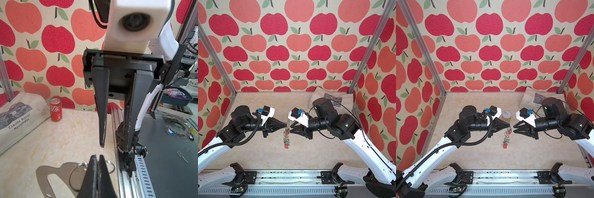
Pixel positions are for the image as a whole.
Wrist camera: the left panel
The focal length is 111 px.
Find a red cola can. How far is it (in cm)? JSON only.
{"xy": [56, 109], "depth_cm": 60.1}
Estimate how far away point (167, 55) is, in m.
0.330
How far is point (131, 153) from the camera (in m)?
0.511
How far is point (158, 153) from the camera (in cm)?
53.9
